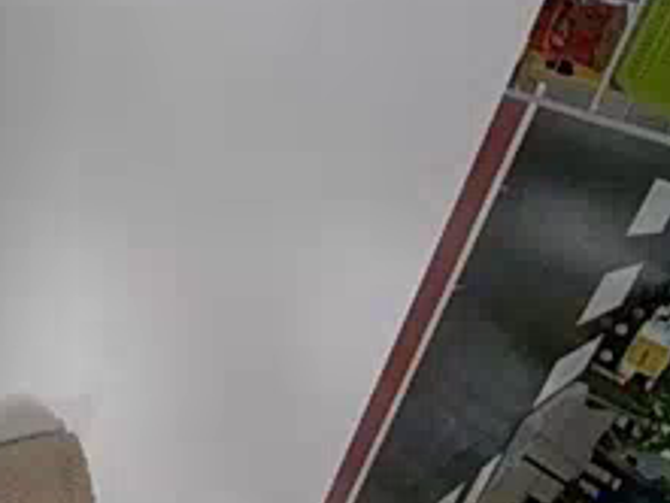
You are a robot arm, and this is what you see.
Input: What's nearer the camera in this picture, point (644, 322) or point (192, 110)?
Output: point (192, 110)
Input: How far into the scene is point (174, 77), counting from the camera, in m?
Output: about 0.28 m
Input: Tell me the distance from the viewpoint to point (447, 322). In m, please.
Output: about 3.35 m
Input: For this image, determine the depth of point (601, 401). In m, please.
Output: about 8.38 m
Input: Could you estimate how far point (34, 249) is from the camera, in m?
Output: about 0.26 m
